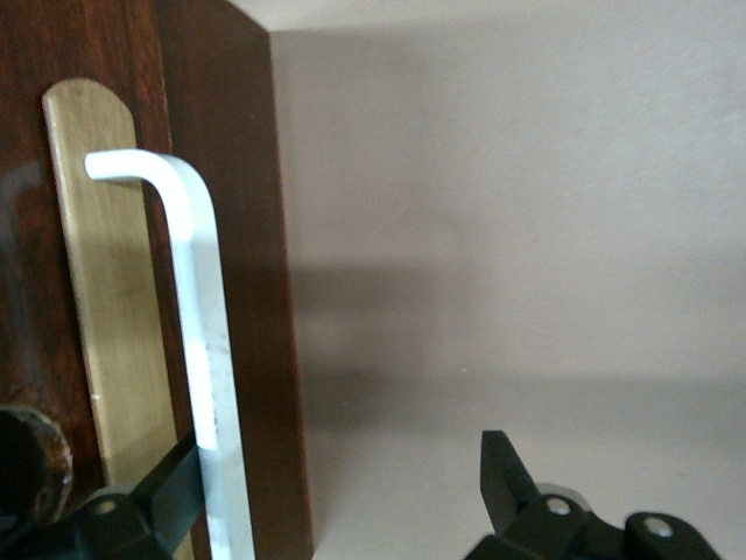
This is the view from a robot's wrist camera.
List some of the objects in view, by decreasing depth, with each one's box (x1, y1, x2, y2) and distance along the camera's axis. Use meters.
- dark brown wooden door: [0, 0, 311, 560], 0.186 m
- white metal door handle: [85, 149, 254, 560], 0.122 m

